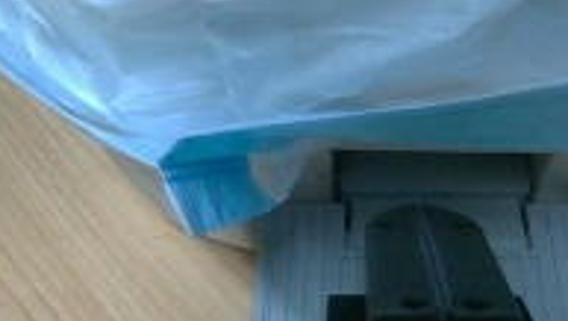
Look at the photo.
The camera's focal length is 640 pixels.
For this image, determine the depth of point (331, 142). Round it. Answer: Its depth is about 4 in.
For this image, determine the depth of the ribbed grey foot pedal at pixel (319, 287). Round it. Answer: Its depth is about 4 in.
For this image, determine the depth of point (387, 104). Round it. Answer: Its depth is about 3 in.
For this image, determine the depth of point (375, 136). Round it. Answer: Its depth is about 3 in.
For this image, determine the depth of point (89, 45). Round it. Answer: Its depth is about 4 in.
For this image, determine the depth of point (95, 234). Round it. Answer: Its depth is about 6 in.
